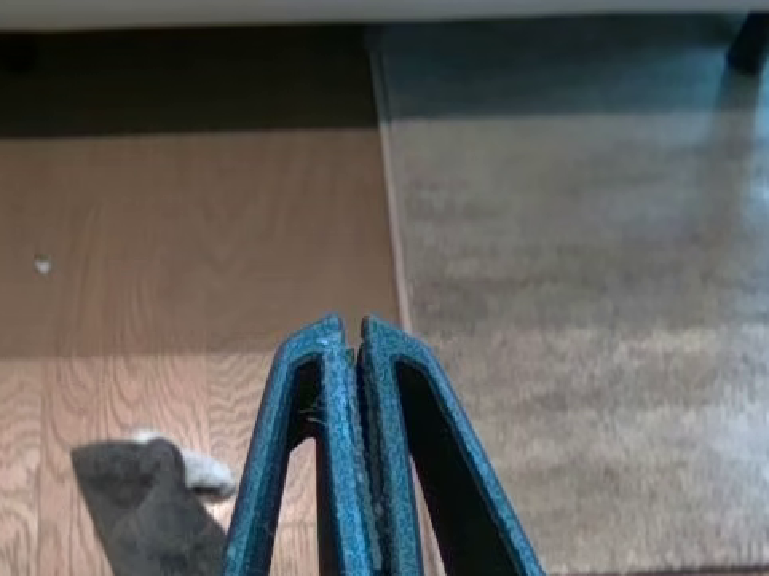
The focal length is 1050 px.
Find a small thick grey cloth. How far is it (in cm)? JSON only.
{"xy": [158, 532], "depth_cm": 67.9}
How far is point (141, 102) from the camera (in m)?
0.900
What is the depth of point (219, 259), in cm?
84.0
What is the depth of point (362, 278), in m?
0.836
